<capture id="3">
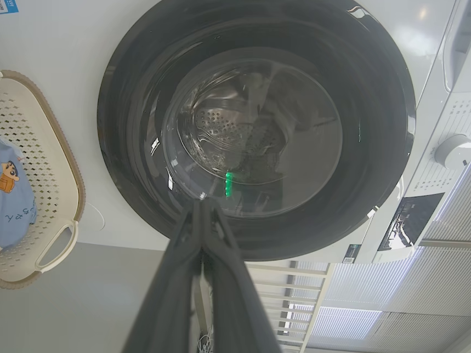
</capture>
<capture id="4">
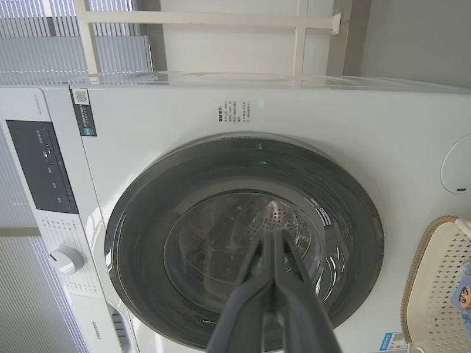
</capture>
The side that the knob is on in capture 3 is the right.
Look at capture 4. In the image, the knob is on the left.
